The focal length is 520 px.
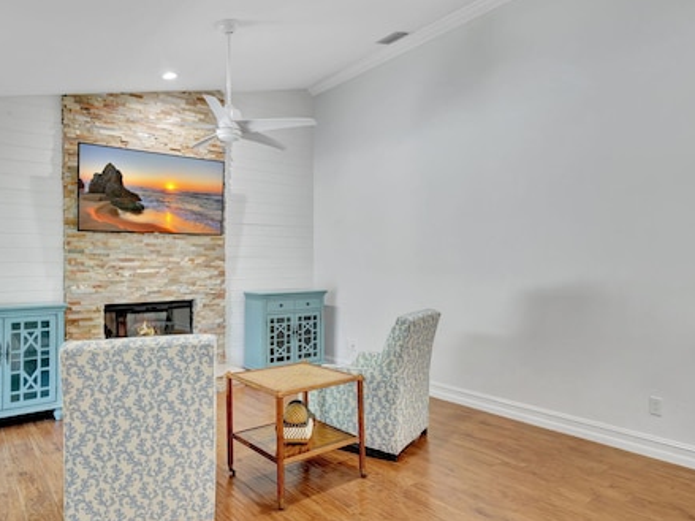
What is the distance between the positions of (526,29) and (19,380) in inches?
200

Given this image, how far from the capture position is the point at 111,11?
3.21 meters

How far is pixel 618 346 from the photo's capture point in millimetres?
3741

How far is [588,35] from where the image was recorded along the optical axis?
3928 mm

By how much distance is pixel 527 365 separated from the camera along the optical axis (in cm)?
428

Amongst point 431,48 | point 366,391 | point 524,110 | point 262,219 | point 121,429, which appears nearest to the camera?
point 121,429

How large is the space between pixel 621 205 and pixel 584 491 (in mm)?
1956

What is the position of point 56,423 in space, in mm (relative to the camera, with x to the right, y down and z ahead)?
(-2413, 1350, 4341)

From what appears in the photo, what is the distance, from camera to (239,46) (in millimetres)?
4530

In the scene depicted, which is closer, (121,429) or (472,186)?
(121,429)

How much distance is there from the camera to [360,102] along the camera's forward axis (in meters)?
6.03

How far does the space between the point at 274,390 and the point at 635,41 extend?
3388mm

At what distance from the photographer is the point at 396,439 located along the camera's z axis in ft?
11.4

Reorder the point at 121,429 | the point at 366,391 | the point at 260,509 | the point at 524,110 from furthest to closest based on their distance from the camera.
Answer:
1. the point at 524,110
2. the point at 366,391
3. the point at 260,509
4. the point at 121,429

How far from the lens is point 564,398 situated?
4.05 m

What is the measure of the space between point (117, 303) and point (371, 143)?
10.4ft

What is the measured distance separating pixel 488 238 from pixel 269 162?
299 cm

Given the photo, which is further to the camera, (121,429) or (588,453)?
(588,453)

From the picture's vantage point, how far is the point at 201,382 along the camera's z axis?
2.48 metres

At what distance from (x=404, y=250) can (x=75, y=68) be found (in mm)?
3359

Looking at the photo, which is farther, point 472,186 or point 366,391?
point 472,186

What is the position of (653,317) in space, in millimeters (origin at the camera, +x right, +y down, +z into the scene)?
(2080, 388, 3568)

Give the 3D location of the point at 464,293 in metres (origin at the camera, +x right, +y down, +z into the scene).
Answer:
(1.08, 0.30, 4.81)
